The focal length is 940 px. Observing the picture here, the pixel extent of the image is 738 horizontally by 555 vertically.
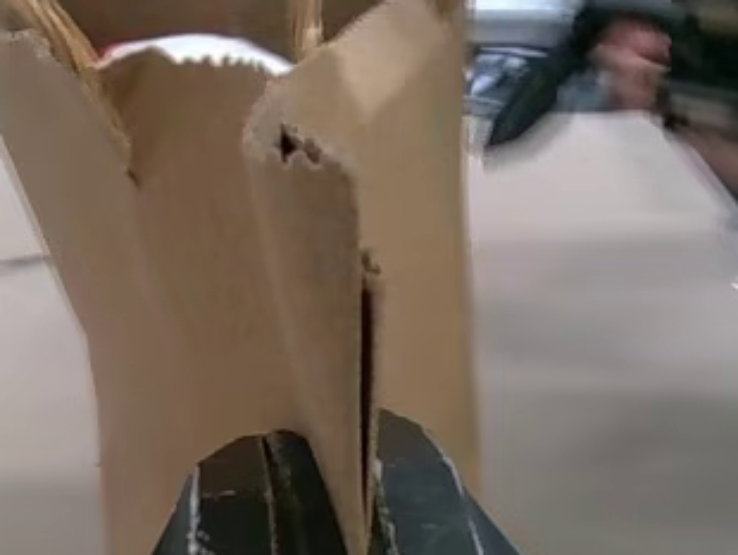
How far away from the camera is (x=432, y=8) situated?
130mm

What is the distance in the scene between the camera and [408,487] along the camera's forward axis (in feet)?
0.232

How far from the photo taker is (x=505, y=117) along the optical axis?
1.203 feet

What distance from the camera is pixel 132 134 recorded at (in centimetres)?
10.8

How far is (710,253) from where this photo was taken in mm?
459

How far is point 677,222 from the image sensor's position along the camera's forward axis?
0.491m

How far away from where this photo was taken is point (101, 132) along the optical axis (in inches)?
4.22

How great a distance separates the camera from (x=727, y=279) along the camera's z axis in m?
0.431
